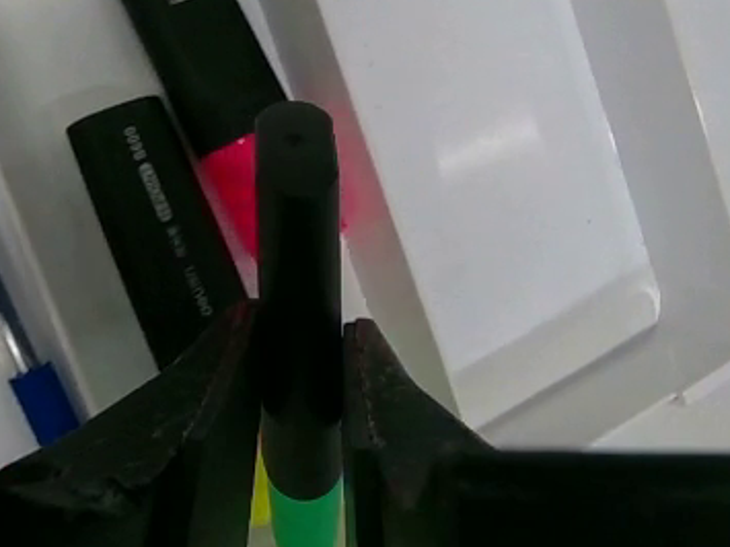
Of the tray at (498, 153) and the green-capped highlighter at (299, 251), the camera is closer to the green-capped highlighter.
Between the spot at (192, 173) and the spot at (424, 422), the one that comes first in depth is the spot at (424, 422).
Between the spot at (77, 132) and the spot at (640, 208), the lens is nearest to the spot at (77, 132).
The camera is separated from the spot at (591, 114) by 260 mm.
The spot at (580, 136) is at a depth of 258 mm.
